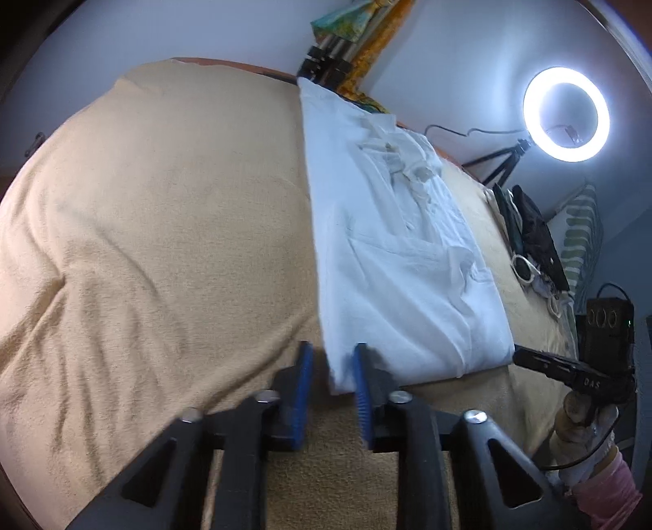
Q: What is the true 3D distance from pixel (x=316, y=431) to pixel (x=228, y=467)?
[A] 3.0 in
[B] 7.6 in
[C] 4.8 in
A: A
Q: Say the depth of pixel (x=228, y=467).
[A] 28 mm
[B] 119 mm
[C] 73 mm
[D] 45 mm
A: D
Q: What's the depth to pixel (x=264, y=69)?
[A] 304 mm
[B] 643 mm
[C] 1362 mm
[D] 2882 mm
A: A
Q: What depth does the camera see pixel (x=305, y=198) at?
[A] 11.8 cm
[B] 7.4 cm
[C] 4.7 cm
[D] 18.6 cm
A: D
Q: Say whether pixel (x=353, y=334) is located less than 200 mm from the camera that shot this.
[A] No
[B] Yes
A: B
